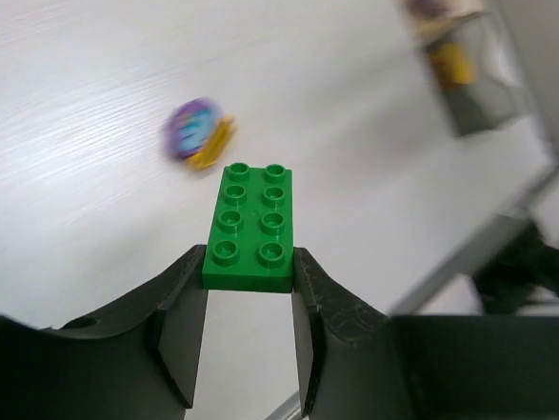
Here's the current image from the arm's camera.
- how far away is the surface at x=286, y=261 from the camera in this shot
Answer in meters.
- 0.131 m.
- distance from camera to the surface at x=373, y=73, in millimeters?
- 516 mm.
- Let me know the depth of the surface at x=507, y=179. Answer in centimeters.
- 61.5 cm.
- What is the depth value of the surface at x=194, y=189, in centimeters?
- 40.1 cm.
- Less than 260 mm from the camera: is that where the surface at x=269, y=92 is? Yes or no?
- No.
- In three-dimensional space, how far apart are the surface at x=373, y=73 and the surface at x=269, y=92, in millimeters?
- 163 mm.
